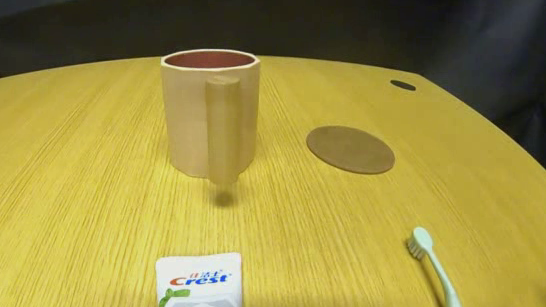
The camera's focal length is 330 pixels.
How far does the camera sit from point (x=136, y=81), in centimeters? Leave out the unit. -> 49.2
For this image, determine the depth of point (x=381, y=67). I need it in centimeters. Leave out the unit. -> 72.0
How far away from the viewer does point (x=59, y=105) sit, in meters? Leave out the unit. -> 0.399
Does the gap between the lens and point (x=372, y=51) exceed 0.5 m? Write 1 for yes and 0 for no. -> 1
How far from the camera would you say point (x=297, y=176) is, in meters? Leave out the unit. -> 0.292
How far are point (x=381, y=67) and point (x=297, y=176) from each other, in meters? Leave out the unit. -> 0.559
